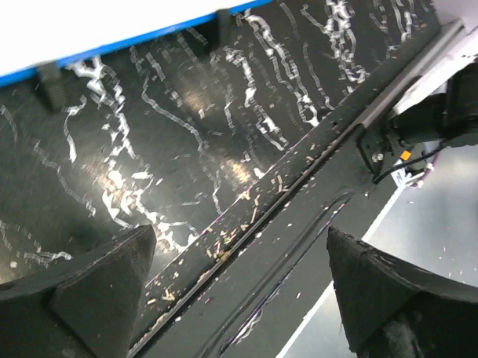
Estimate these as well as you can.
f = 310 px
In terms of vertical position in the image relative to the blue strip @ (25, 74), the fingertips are further down.
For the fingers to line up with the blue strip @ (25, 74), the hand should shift 0.14 m to the left.
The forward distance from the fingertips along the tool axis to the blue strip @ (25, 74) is 0.11 m.
